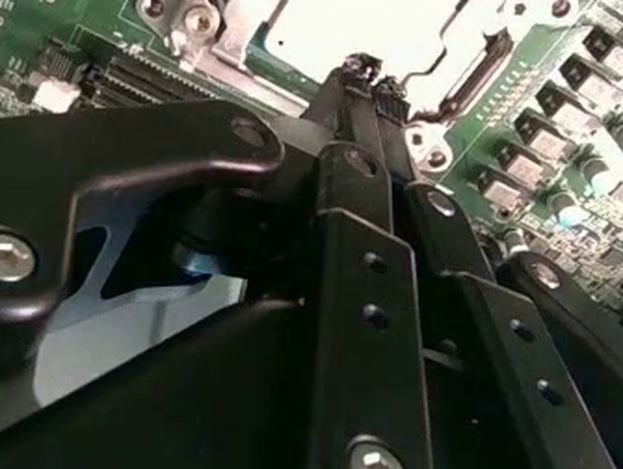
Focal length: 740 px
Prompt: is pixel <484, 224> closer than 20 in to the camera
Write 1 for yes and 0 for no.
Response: 1

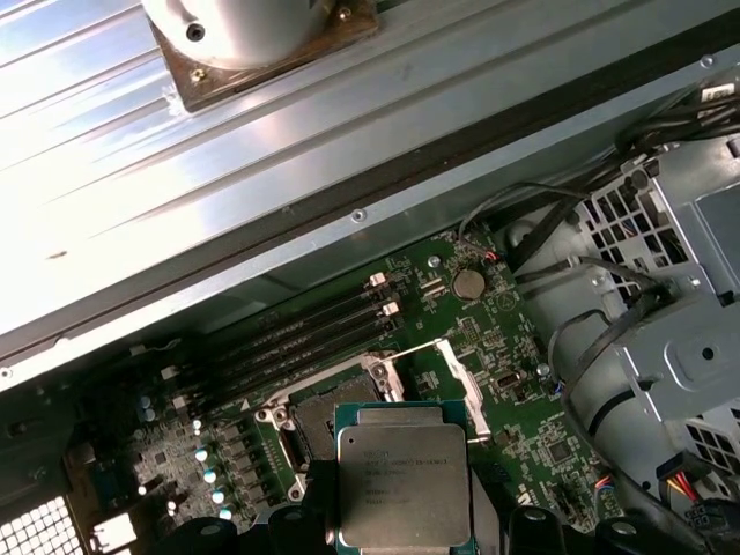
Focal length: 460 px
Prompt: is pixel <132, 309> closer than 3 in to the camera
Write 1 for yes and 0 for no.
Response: 0

